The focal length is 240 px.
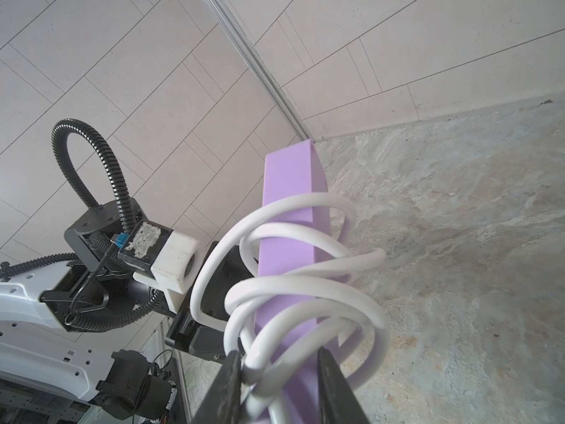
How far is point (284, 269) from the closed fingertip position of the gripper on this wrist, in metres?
0.034

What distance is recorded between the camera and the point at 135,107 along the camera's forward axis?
66.4 cm

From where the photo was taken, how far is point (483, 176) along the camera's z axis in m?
0.356

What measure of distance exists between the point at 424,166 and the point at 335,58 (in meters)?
0.318

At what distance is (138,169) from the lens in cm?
68.3

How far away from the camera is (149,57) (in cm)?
66.6

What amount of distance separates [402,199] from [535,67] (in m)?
0.243

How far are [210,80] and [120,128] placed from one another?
287 mm

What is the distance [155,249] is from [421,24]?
1.701 ft

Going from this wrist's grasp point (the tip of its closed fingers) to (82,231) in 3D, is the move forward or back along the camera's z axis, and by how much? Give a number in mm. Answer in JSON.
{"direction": "forward", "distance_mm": 136}

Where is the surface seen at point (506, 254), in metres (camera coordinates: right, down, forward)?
(0.258, 0.046, 0.274)

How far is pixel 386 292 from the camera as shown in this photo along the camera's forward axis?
339 mm

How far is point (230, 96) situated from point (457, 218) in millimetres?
694

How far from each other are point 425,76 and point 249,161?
1.749 feet

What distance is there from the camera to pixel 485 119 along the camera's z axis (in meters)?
0.422

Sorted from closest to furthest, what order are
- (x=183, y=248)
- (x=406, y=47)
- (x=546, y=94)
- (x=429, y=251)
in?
(x=183, y=248)
(x=429, y=251)
(x=546, y=94)
(x=406, y=47)

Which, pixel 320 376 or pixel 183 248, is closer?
pixel 320 376

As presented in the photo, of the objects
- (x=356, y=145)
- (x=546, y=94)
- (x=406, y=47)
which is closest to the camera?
(x=546, y=94)

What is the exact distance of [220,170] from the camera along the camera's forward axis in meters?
0.787

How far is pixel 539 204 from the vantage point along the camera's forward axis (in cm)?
28.7

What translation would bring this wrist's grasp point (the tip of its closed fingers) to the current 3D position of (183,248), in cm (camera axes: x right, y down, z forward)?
(-7.5, -2.9, 8.8)

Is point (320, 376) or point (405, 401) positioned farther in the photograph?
point (405, 401)

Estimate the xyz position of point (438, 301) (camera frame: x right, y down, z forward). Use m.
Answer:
(0.191, 0.103, 0.289)

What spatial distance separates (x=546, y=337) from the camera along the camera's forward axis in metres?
0.214

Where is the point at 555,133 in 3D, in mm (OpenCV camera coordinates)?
(366, -97, 330)

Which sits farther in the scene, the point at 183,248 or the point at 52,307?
the point at 52,307

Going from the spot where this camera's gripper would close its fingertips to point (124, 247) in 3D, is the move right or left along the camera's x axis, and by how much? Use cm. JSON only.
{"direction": "left", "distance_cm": 11.5}
